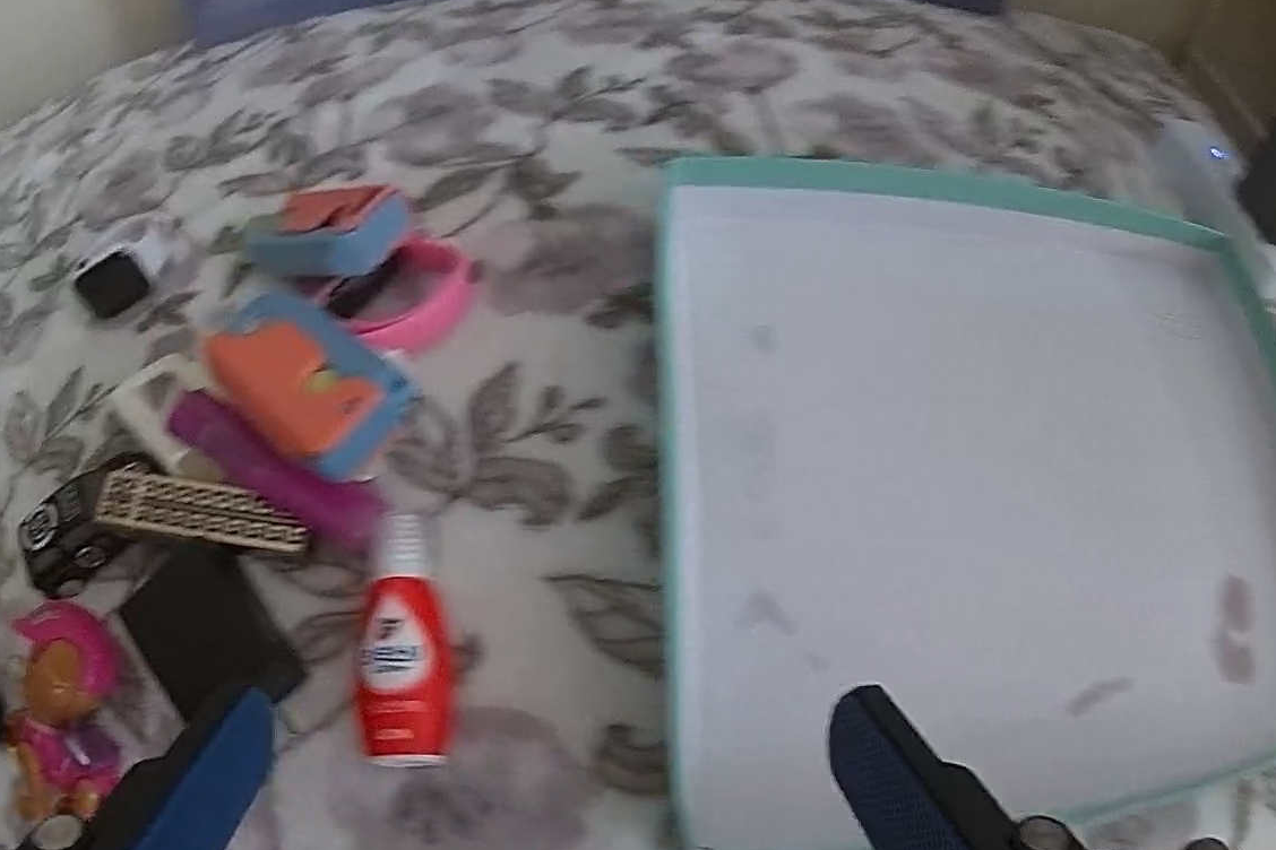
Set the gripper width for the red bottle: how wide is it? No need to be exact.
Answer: 26 mm
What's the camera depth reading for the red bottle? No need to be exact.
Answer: 187 mm
